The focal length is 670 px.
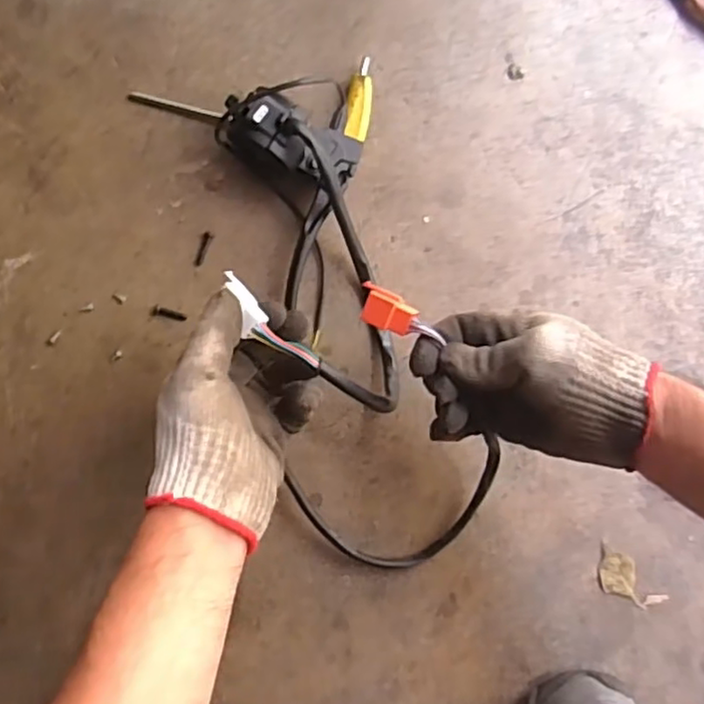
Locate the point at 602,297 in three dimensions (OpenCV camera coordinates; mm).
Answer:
(201, -45, 547)

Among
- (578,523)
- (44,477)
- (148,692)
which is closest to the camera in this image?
(148,692)

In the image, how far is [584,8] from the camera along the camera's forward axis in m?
0.550

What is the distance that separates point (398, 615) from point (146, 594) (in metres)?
0.266

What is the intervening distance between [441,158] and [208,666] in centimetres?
39.6

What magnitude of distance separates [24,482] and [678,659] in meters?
0.538

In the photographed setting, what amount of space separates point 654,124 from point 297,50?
29.8 cm

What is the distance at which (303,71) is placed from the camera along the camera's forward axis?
513 mm

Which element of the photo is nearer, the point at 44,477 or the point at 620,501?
the point at 44,477

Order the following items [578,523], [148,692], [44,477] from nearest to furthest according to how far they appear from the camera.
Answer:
[148,692]
[44,477]
[578,523]

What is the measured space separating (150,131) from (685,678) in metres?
0.613

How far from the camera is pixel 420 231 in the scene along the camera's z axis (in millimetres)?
528

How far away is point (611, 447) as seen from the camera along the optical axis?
384 mm

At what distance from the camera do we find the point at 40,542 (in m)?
0.486

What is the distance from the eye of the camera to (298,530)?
51.1 cm

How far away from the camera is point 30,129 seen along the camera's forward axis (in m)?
0.491

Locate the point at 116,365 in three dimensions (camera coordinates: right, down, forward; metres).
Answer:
(-0.178, 0.010, 0.494)

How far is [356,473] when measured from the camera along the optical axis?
51.8cm

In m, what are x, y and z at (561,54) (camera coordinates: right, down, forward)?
(0.168, -0.241, 0.546)

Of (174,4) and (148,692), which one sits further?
(174,4)

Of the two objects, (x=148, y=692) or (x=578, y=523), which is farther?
(x=578, y=523)

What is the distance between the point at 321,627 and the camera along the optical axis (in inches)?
20.28

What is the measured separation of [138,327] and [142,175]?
0.378 feet
